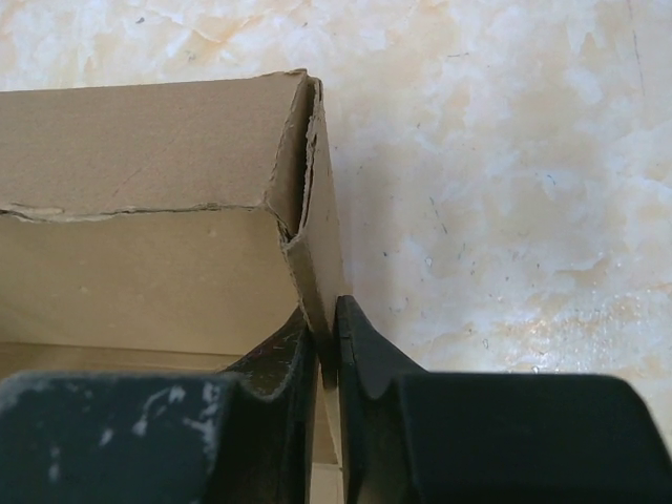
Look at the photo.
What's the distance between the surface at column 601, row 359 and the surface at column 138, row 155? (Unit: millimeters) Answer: 239
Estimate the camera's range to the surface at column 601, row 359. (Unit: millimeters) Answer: 219
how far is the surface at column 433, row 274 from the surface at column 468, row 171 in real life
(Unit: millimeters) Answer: 65
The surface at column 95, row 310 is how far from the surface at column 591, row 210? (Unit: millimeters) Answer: 291
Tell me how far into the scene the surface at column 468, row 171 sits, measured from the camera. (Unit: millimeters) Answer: 243
